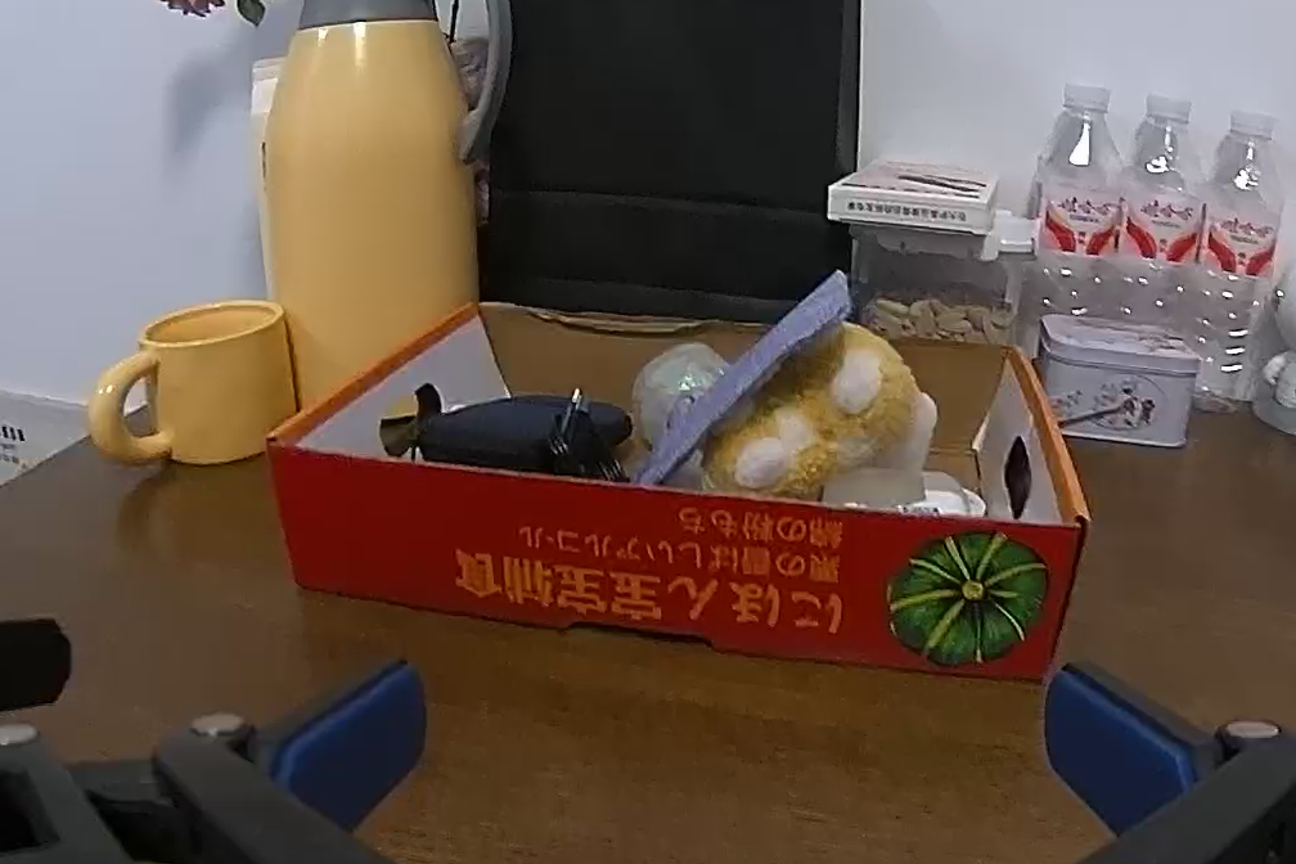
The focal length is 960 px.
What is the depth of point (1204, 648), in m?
0.369
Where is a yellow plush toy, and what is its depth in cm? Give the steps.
Location: (847, 404)
Endpoints: (707, 441), (918, 389)
Size in pixels = sqrt((918 - 707)^2 + (441 - 389)^2) = 217 px
Real size ≈ 9.3 cm
Distance = focal length * real size / size in pixels = 960 * 9.3 / 217 = 41.1 cm
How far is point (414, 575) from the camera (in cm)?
37.3
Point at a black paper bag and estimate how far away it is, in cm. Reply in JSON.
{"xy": [675, 131], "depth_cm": 61.0}
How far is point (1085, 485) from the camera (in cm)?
52.1
